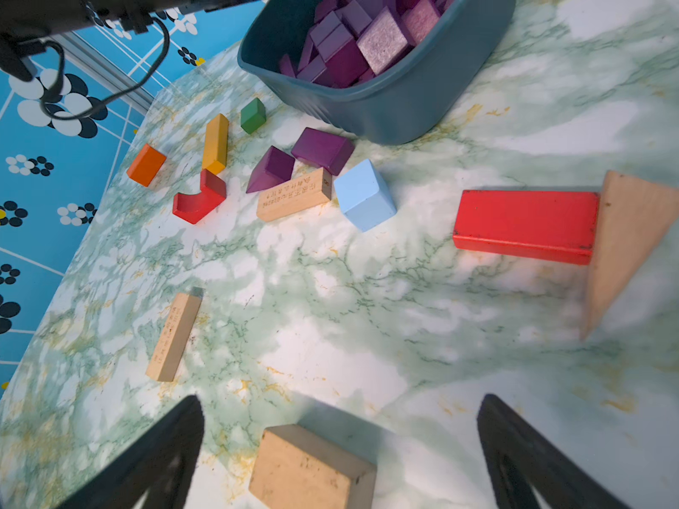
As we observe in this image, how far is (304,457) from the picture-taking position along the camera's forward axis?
5.60 inches

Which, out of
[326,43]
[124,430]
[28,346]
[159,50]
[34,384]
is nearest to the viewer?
[326,43]

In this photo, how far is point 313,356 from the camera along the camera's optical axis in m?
0.194

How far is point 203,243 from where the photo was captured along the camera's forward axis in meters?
0.309

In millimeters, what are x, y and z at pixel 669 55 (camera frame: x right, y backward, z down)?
(176, -153, -100)

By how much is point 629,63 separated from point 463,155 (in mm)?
94

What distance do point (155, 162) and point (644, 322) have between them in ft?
1.853

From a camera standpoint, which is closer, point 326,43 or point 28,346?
point 326,43

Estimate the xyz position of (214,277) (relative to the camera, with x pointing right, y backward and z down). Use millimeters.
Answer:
(-123, -277, 21)

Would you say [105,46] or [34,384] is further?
[105,46]

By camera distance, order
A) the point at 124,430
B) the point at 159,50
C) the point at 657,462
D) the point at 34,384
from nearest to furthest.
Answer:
1. the point at 657,462
2. the point at 124,430
3. the point at 34,384
4. the point at 159,50

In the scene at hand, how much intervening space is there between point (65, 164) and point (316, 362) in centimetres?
71.7

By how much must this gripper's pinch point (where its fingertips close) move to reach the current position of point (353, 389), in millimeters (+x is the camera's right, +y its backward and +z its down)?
(10, -76, 27)

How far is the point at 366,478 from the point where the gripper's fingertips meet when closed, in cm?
7.0

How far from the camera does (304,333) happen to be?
8.02 inches

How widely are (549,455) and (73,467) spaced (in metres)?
0.421

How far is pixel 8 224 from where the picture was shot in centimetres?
51.2

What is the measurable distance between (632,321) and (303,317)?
173 millimetres

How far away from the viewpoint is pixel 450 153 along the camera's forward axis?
19.7cm

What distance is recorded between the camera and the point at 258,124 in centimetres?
33.6

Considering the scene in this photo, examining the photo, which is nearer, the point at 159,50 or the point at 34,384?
the point at 34,384

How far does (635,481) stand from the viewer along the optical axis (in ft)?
0.359

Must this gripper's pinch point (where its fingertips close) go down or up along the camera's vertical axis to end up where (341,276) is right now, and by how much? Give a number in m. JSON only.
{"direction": "up", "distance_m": 0.034}

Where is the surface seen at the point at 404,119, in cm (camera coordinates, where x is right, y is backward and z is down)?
(4.3, -18.8, -8.4)

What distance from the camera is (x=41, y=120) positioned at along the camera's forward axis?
54.2 centimetres

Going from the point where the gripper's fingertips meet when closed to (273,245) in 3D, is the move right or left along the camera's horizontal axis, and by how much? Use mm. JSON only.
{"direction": "left", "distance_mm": 57}
